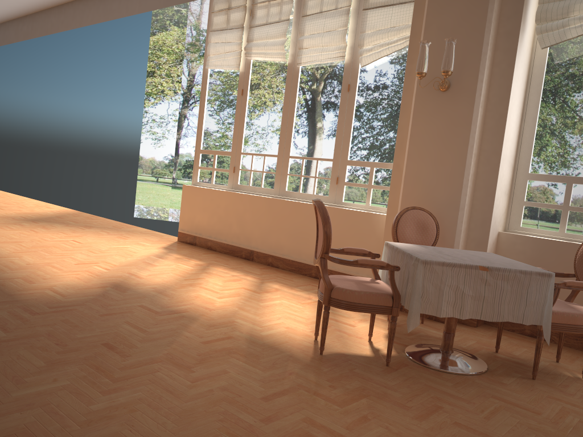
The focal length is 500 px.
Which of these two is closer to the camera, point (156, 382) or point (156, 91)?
point (156, 382)

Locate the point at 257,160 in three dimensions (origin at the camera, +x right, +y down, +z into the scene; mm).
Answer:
(-432, -809, 6329)

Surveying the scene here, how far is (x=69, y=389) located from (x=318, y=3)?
4873 mm

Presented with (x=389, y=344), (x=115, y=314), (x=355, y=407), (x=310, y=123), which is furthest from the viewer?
(x=310, y=123)

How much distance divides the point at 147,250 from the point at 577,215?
4.50 m

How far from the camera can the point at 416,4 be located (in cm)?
453

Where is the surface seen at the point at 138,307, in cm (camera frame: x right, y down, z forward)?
(-109, 59, 360)

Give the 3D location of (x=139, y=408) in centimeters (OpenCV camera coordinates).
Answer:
(-64, 77, 211)

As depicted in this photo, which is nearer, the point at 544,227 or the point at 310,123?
the point at 544,227

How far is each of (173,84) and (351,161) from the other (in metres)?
8.62

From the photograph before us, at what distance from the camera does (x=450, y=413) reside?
7.97 feet

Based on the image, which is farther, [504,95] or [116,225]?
[116,225]

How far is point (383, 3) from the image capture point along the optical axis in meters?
5.08

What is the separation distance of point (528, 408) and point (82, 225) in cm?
668

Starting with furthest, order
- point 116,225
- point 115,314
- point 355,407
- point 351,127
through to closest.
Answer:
point 116,225 → point 351,127 → point 115,314 → point 355,407

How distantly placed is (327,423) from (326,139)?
3.89 meters

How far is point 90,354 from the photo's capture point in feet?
8.67

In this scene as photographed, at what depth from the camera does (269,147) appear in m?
6.20

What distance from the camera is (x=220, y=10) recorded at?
6736mm

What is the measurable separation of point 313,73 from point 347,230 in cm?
188

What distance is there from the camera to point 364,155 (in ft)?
17.4

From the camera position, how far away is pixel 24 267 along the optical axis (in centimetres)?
442

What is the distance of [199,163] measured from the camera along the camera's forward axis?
7.06 m
